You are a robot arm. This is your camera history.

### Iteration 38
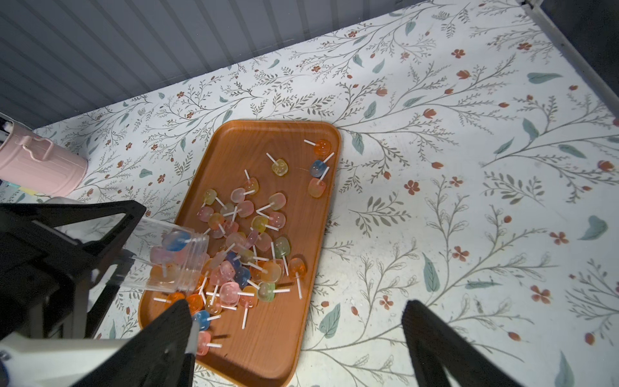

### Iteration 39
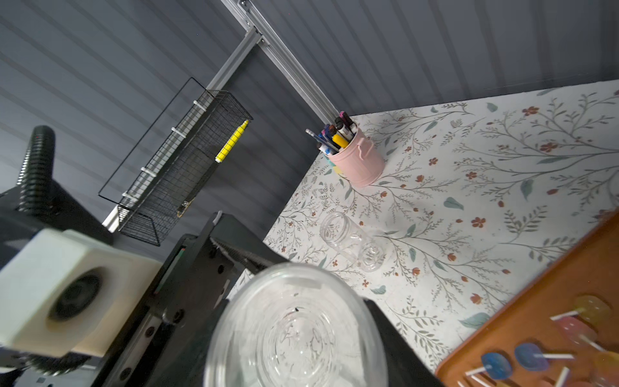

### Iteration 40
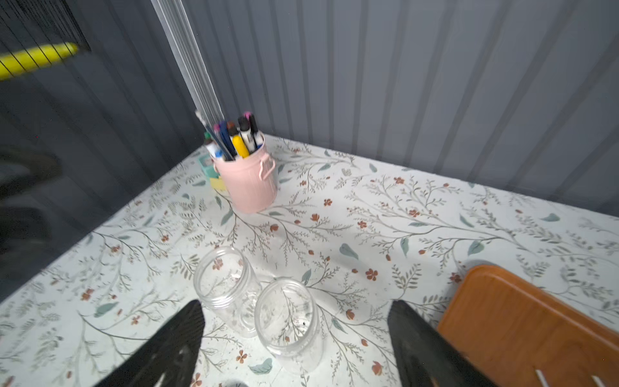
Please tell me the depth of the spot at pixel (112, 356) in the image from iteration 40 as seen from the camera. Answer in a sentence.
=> The spot at pixel (112, 356) in the image from iteration 40 appears at a camera distance of 27.8 cm.
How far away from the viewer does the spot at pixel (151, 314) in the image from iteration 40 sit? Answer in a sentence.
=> The range from the camera to the spot at pixel (151, 314) in the image from iteration 40 is 30.7 cm.
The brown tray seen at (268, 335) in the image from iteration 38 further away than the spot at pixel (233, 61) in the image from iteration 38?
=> no
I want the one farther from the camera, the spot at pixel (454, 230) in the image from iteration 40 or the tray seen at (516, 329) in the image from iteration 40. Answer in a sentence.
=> Of the spot at pixel (454, 230) in the image from iteration 40 and the tray seen at (516, 329) in the image from iteration 40, the camera is farther from the spot at pixel (454, 230) in the image from iteration 40.
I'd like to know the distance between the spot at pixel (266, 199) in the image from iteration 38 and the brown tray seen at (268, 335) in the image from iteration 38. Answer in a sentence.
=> The 3D distance between the spot at pixel (266, 199) in the image from iteration 38 and the brown tray seen at (268, 335) in the image from iteration 38 comes to 15.2 cm.
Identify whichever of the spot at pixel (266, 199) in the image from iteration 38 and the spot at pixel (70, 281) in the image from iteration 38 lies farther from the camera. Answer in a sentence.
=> Depth comparison of the spot at pixel (266, 199) in the image from iteration 38 and the spot at pixel (70, 281) in the image from iteration 38: the farther is the spot at pixel (266, 199) in the image from iteration 38.
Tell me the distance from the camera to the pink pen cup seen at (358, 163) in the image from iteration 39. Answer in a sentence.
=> The z-distance from the camera to the pink pen cup seen at (358, 163) in the image from iteration 39 is 47.1 cm.
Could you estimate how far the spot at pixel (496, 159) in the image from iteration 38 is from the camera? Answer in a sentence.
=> The z-distance from the camera to the spot at pixel (496, 159) in the image from iteration 38 is 24.3 cm.
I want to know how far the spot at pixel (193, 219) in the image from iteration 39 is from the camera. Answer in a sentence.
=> Seen from the camera, the spot at pixel (193, 219) in the image from iteration 39 lies at a depth of 66.1 cm.
